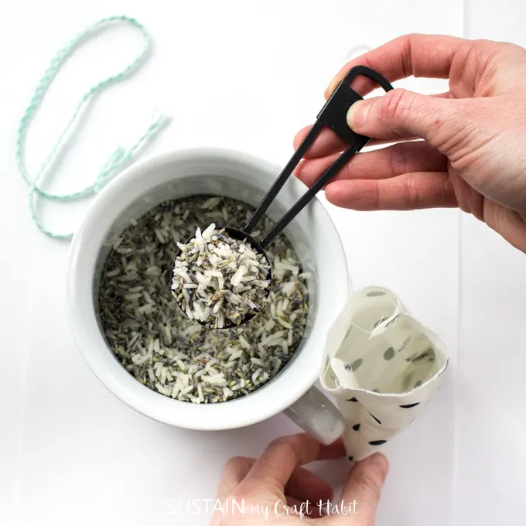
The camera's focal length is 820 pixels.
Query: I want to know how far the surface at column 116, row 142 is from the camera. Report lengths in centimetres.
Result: 39.8
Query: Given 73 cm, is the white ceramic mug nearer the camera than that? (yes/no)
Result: Yes
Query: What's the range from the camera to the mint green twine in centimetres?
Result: 39.8
